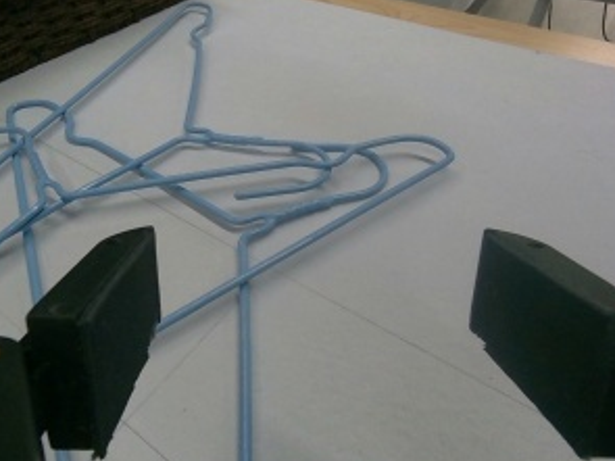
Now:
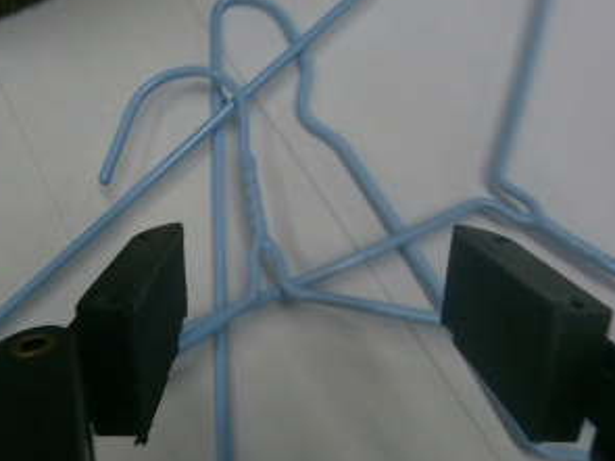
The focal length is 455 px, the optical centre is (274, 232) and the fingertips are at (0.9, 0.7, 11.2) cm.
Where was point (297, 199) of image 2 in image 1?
[69, 169]
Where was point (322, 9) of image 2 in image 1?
[76, 96]
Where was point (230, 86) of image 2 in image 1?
[20, 132]
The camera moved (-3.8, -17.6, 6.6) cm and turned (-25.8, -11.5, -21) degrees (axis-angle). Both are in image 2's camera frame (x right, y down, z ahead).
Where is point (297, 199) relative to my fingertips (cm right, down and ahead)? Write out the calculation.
In image 1: (69, 169)
Lens distortion: small
With the camera's turn undone = (69, 169) rotated by (25.8, 11.5, 21) degrees = (220, -123)
Disparity in y = -123 - 199 = -322 px
Pixels from centre = -123 - 232 = -355 px
Depth = (focal length × move down - pixels from centre × move ahead) / disparity = (455 × (-17.6) - (-355) × 6.6) / (-322) = (-8008 - (-2343)) / (-322) = -5665 / (-322) = 17.6 cm
Right of the camera = (x - centre x) × depth / focal length = (297 - 274) × 17.6 / 455 = 0.9 cm
Down from the camera = (y - centre y) × depth / focal length = (199 - 232) × 17.6 / 455 = -1.3 cm
From the fingertips = (right, down, depth) - fingertips = (0.9, -1.3, 17.6) - (0.9, 0.7, 11.2) = (0.0, -2.0, 6.4) cm
Between the fingers? no
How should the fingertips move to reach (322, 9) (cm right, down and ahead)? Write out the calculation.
In image 1: (76, 96)
Lens distortion: small
With the camera's turn undone = (76, 96) rotated by (25.8, 11.5, 21) degrees = (251, -231)
Disparity in y = -231 - 9 = -240 px
Pixels from centre = -231 - 232 = -463 px
Depth = (focal length × move down - pixels from centre × move ahead) / disparity = (455 × (-17.6) - (-463) × 6.6) / (-240) = (-8008 - (-3055.8)) / (-240) = -4952.2 / (-240) = 20.6 cm
Right of the camera = (x - centre x) × depth / focal length = (322 - 274) × 20.6 / 455 = 2.2 cm
Down from the camera = (y - centre y) × depth / focal length = (9 - 232) × 20.6 / 455 = -10.1 cm
From the fingertips = (right, down, depth) - fingertips = (2.2, -10.1, 20.6) - (0.9, 0.7, 11.2) = (1.3, -10.8, 9.4) cm
Between the fingers? no
